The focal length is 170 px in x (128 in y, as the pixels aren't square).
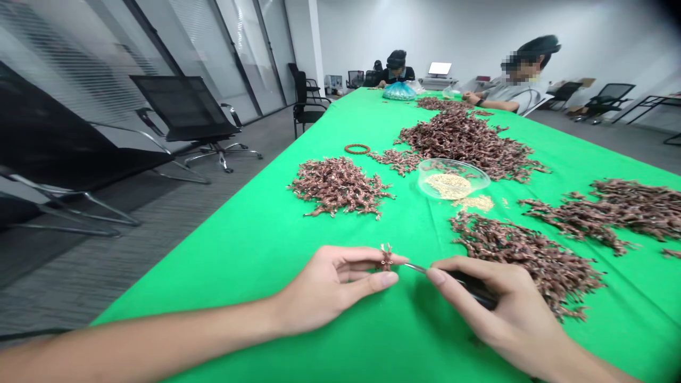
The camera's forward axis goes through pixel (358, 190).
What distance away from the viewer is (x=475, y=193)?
388 millimetres

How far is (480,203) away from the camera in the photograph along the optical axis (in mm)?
358

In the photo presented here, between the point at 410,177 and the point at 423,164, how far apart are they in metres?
0.091

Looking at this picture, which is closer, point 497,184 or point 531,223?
point 531,223

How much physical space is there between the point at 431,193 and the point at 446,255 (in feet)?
0.578

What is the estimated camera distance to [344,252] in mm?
182

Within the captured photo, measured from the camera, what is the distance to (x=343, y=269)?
19.9cm

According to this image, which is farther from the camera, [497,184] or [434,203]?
[497,184]

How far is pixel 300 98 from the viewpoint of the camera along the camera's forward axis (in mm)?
1929

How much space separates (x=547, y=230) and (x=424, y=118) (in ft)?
3.067

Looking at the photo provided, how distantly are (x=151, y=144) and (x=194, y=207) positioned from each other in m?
0.588

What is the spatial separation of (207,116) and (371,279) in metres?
2.683

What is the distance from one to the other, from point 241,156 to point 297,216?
1.899 meters

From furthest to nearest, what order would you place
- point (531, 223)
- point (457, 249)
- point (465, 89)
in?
point (465, 89), point (531, 223), point (457, 249)

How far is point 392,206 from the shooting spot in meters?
0.335

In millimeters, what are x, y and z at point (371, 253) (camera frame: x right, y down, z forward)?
(14, 93, 186)

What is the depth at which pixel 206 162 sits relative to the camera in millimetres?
1652

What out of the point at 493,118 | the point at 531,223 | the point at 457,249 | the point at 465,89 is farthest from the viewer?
the point at 465,89

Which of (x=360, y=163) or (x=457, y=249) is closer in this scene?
(x=457, y=249)

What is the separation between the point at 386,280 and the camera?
0.172 meters

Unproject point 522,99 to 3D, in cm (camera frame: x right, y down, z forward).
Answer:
(108.9, -80.9, 111.7)

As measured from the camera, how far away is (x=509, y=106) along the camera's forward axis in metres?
1.159

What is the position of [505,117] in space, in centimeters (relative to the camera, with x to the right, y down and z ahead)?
(89.9, -59.4, 102.6)
